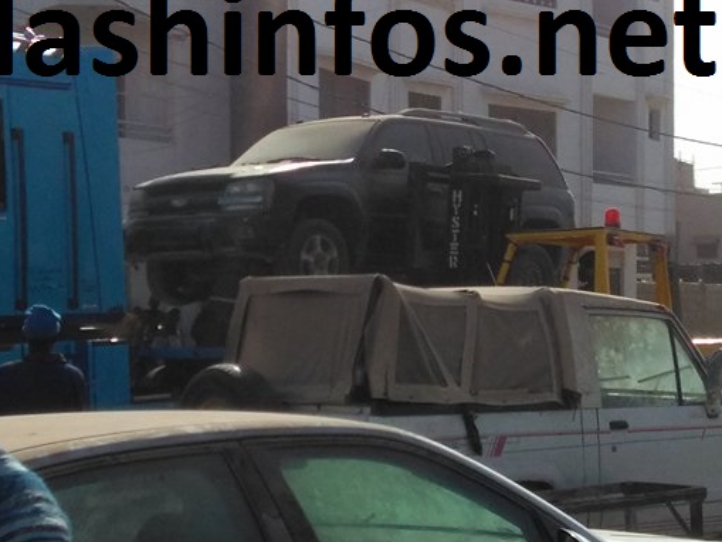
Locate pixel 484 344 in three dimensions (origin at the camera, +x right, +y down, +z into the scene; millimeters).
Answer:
(642, 381, 7955)

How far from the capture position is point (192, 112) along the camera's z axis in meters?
28.8

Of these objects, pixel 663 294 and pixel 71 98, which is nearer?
pixel 71 98

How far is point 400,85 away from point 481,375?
986 inches

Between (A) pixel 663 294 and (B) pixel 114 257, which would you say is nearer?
(B) pixel 114 257

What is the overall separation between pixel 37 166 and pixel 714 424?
4500 millimetres

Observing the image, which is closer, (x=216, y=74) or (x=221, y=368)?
(x=221, y=368)

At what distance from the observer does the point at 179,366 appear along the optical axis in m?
11.1

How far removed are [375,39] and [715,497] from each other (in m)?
22.2

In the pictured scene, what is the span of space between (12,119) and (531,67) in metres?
27.9

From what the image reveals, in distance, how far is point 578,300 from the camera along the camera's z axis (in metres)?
8.33

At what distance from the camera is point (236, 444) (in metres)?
3.74

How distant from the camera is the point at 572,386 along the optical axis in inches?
317

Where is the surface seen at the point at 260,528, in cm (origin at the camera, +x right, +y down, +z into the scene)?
(-24, 62, 366)

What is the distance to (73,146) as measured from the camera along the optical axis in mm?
9914

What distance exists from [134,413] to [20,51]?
628cm

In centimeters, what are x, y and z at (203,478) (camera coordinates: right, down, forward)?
(-38, 50, 363)

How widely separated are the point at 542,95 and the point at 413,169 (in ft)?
81.9

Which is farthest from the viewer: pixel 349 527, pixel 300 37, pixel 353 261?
pixel 300 37

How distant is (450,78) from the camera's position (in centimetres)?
3425

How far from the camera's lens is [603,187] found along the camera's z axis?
3987 centimetres

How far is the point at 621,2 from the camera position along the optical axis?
1613 inches

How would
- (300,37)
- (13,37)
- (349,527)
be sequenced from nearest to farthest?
(349,527), (13,37), (300,37)
